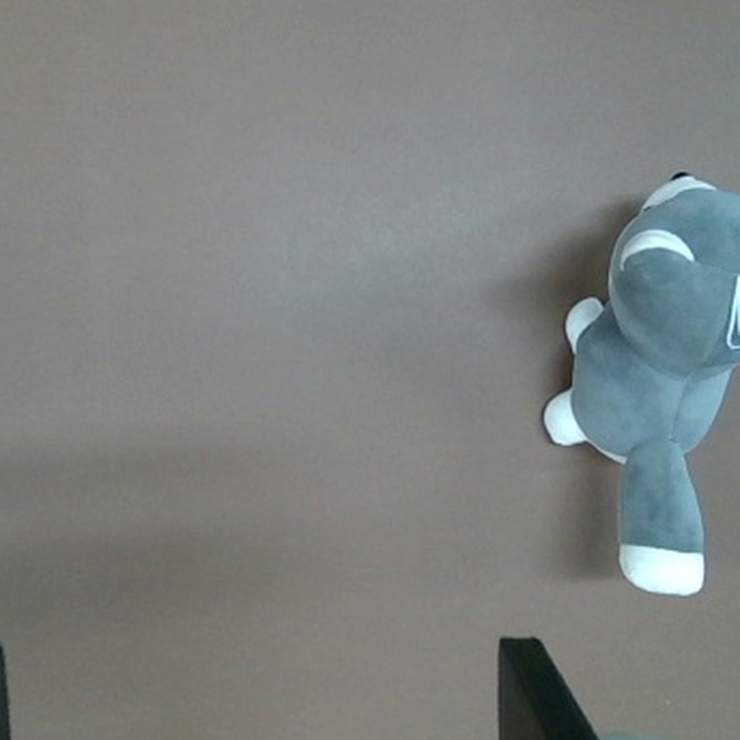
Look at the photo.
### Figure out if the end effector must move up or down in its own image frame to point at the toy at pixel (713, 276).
Up

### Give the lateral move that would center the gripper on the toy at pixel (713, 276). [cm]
Right by 25.2 centimeters

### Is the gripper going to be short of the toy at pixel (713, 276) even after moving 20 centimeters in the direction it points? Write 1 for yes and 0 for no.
1

